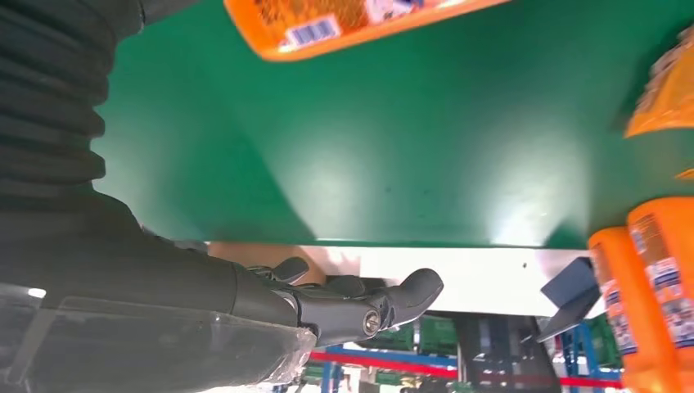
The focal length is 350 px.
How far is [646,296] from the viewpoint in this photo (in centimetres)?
50.2

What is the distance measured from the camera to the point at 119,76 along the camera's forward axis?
1.283 feet

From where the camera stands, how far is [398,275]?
91.8 centimetres

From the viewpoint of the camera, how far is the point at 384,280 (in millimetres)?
965

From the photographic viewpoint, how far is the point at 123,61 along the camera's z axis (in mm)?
372

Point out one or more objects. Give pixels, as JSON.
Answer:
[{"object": "green table", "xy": [410, 139]}]

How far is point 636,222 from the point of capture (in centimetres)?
52.6

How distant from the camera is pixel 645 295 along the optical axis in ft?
1.655

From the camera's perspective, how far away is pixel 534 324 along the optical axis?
143.3cm
